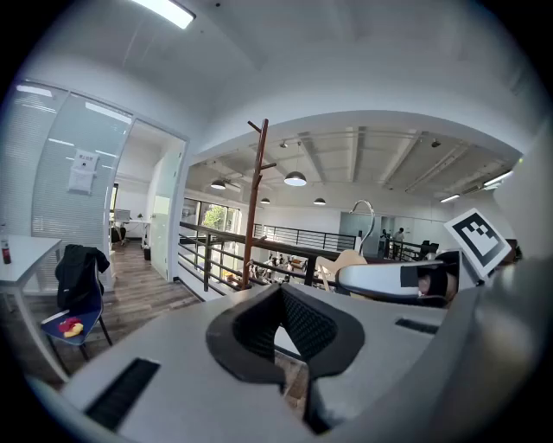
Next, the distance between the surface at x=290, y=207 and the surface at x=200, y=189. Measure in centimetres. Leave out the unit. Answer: 427.8
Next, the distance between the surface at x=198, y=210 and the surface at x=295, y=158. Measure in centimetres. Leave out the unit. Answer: 439.7
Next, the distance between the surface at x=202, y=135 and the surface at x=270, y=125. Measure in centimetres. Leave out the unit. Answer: 152.1
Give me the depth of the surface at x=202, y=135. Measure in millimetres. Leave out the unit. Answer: 1904
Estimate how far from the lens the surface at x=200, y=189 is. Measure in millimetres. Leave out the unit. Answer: 4510
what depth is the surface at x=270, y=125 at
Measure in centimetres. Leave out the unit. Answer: 120.9
